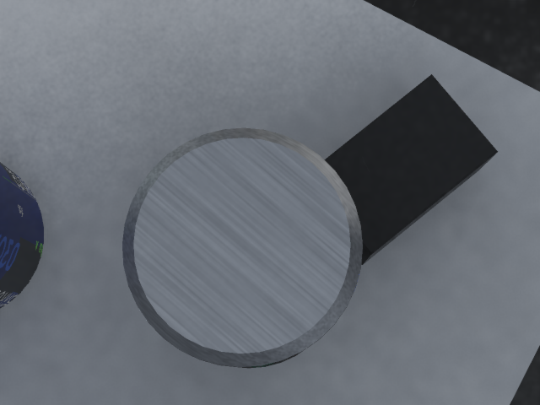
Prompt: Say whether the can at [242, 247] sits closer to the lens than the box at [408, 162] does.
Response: yes

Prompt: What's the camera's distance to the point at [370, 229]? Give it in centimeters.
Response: Estimated at 40.4 cm.

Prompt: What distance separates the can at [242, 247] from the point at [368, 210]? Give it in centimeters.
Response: I'd say 8.6 cm.

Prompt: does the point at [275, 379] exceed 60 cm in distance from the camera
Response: no

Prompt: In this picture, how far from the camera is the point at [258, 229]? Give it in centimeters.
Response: Maybe 33.4 cm.

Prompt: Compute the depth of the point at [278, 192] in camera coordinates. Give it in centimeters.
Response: The camera is 33.5 cm from the point at [278, 192].

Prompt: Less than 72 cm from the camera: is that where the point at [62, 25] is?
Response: yes

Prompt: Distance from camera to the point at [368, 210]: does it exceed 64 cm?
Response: no

